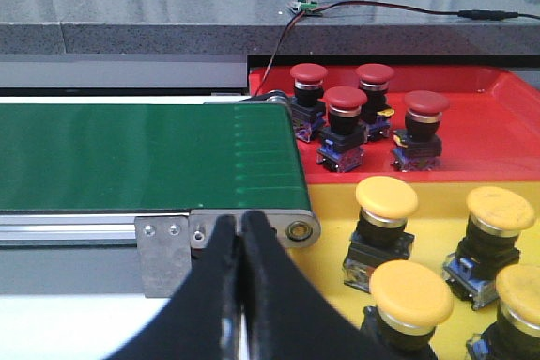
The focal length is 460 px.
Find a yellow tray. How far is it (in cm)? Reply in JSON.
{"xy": [437, 226], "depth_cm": 37.5}
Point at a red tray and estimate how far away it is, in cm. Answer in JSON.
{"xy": [488, 132], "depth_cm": 51.0}
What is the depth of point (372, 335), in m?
0.244
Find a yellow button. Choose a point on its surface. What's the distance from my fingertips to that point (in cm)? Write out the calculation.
Where the fingertips would meet: pixel (248, 250), depth ≈ 11.7 cm
Yellow button: pixel (384, 195), depth ≈ 28.5 cm
Ahead = object depth − fingertip depth = 28.5 − 11.7 = 16.8 cm
Right of the fingertips ≈ 8.8 cm
Down from the fingertips ≈ 1.2 cm
Straight-line distance = √(ahead² + right² + down²) = √(16.8² + 8.8² + 1.2²) = 19.0 cm
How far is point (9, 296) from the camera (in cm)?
31.8
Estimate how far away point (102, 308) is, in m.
0.308
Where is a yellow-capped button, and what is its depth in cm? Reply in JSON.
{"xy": [501, 209], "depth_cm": 27.9}
